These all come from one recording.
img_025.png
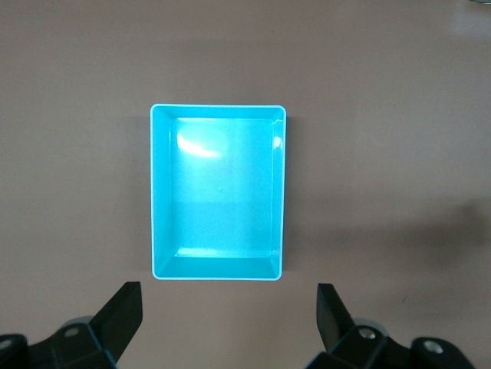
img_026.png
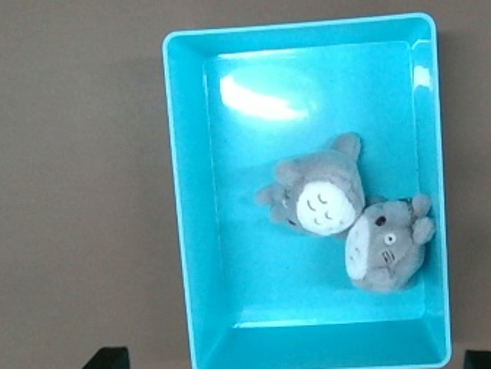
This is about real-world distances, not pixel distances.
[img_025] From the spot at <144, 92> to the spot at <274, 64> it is 28 cm.
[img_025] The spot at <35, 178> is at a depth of 63 cm.
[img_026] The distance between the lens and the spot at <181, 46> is 54 cm.
